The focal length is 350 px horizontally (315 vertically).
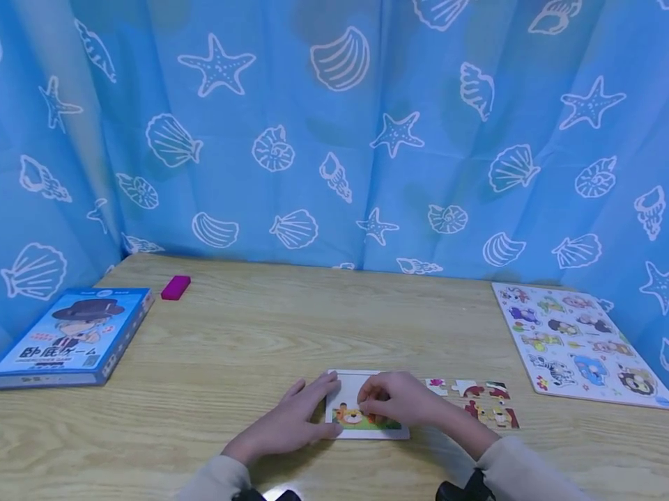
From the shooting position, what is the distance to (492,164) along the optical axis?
60.9 cm

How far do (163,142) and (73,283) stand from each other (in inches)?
11.87

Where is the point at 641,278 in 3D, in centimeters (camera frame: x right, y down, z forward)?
(59.3, 6.0, 62.2)

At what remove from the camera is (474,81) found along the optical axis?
1.740 ft

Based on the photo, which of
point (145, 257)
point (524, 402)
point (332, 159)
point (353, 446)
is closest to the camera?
point (353, 446)

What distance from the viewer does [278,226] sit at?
27.93 inches

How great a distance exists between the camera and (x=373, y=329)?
1.994 ft

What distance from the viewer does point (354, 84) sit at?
1.789ft

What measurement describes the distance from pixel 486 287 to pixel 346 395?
1.386ft

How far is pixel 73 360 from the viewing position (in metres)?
0.486

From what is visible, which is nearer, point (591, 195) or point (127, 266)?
point (591, 195)

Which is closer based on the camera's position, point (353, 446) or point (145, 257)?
point (353, 446)

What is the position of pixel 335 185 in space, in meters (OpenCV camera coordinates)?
(0.004, -0.135, 0.648)

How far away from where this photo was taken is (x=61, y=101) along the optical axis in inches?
23.77

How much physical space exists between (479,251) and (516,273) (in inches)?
4.89

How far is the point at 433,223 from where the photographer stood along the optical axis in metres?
0.678

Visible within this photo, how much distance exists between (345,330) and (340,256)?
0.671 ft

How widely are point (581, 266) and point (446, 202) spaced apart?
0.368 metres

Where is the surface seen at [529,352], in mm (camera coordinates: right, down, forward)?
(335, 195, 567)

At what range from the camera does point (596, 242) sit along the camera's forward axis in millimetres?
681

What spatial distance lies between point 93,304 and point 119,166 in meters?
0.284

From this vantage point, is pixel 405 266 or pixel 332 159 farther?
pixel 405 266

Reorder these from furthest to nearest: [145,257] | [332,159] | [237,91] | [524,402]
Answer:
[145,257], [332,159], [237,91], [524,402]
